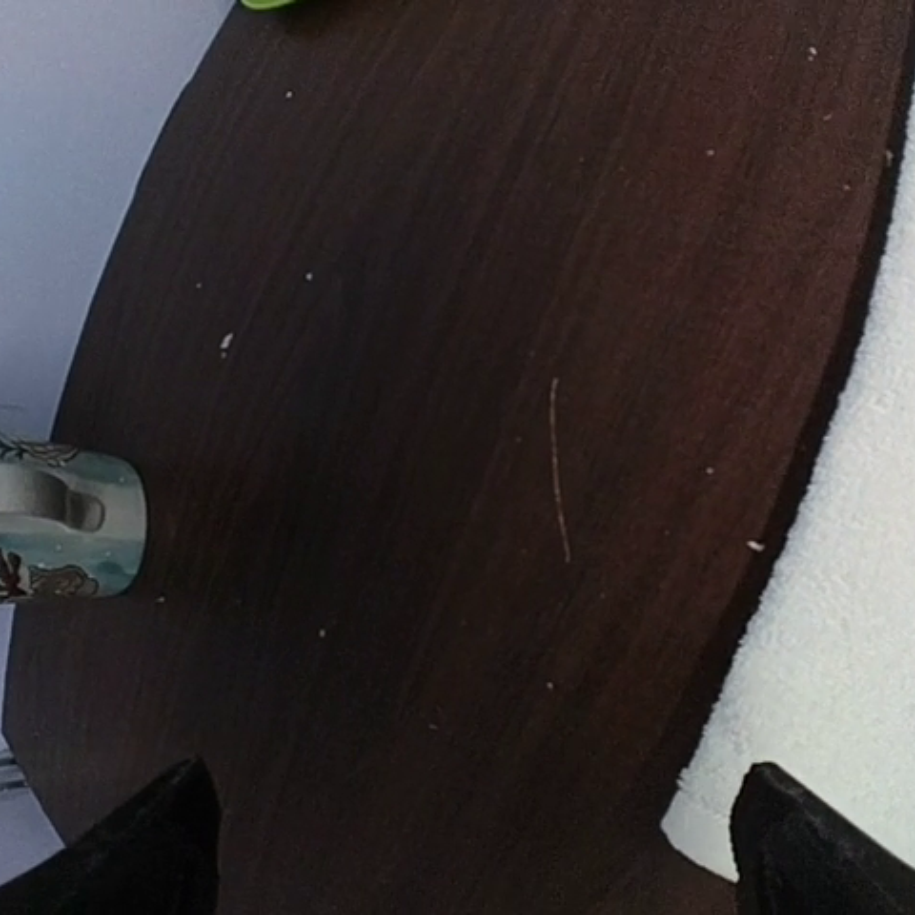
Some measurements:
Moving forward 1.6 centimeters along where it's aimed, does the hand stay short of the towel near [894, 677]?

Yes.

Looking at the gripper, is the towel off to its left or its right?

Right.

